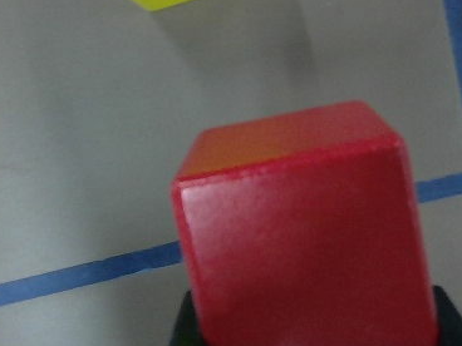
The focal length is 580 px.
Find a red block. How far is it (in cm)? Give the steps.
Position in the image: (295, 204)
Edges: (187, 264), (418, 222)
Size in the image = sqrt((418 - 187)^2 + (264 - 222)^2) = 235 px
Real size: about 4.9 cm
Distance = focal length * real size / size in the image = 580 * 4.9 / 235 = 12.1 cm
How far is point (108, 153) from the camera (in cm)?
26.2
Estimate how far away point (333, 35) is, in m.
0.263
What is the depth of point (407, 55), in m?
0.264
